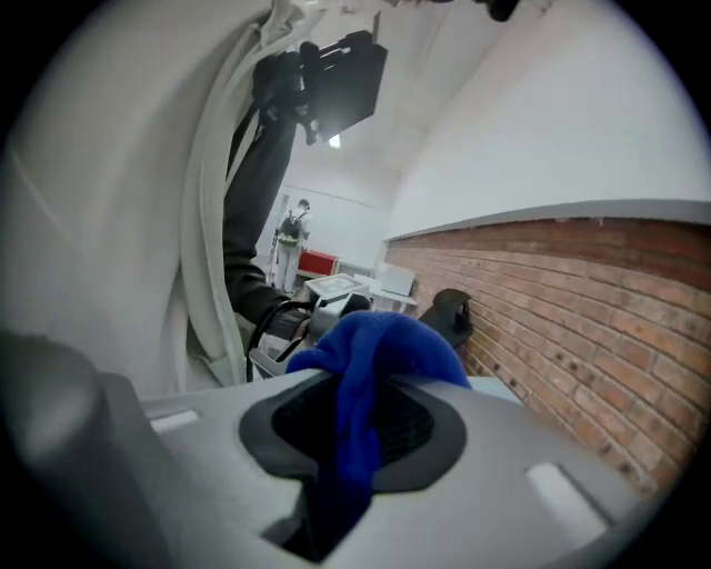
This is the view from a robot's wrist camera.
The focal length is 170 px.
Please identify which of the point at (428,273) and the point at (383,129) is nearest the camera.
The point at (428,273).
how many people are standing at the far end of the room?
There is one person standing at the far end.
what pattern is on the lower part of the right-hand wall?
It has rows of bricks with visible mortar lines.
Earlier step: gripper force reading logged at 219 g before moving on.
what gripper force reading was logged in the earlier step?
The logged gripper force reading was 219 g.
Report the depth value at the blue cloth at (383,343). (in metres)
0.09 m.
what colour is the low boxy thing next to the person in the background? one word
Red
How far off is the point at (333,229) from whoever took this picture (metres)?
3.56 m.
Could you work out the distance between the blue cloth at (383,343) and the point at (342,158) (metres)?
4.28 m.
